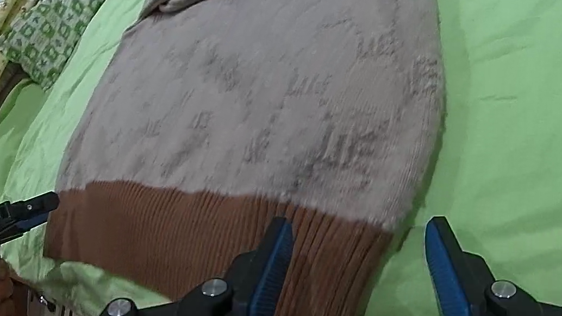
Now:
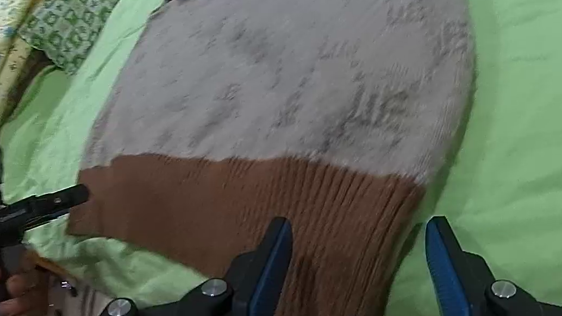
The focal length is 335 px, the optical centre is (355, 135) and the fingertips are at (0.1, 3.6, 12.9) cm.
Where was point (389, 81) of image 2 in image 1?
[358, 121]
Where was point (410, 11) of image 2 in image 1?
[381, 45]
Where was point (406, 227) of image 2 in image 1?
[373, 272]
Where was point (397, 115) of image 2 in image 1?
[365, 157]
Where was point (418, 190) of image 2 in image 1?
[385, 236]
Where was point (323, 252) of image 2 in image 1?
[294, 292]
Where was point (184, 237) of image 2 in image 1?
[158, 267]
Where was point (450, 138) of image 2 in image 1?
[418, 183]
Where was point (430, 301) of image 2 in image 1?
out of view
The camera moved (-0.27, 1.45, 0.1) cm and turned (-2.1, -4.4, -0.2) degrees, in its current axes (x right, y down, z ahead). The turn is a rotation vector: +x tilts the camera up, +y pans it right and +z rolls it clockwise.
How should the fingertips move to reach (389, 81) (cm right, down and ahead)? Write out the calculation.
In image 1: (358, 121)
Lens distortion: small
Corrected for the turn = (358, 121) rotated by (2.1, 4.4, 0.2) degrees = (384, 109)
Parallax in y = 109 − 81 = 28 px
Pixels from centre = 109 − 135 = -26 px
Depth = (focal length × move down − pixels from centre × move ahead) ÷ parallax = (335 × 1.45 − (-26) × 0.1) ÷ 28 = (485.75 − (-2.6)) ÷ 28 = 488.35 ÷ 28 = 17.4 cm
Right of the camera = (x − centre x) × depth ÷ focal length = (389 − 355) × 17.4 ÷ 335 = 1.8 cm
Down from the camera = (y − centre y) × depth ÷ focal length = (81 − 135) × 17.4 ÷ 335 = -2.8 cm
From the fingertips = (right, down, depth) − fingertips = (1.8, -2.8, 17.4) − (0.1, 3.6, 12.9) = (1.7, -6.4, 4.5) cm
Is that point where the fingertips would close? no
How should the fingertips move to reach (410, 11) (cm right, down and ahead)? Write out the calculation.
In image 1: (381, 45)
Lens distortion: too large to triangulate
Depth ≈ 19.3 cm
Right of the camera ≈ 3.4 cm
Down from the camera ≈ -7.6 cm
From the fingertips = (right, down, depth) − fingertips = (3.4, -7.6, 19.3) − (0.1, 3.6, 12.9) = (3.3, -11.2, 6.4) cm
Is that point where the fingertips would close? no
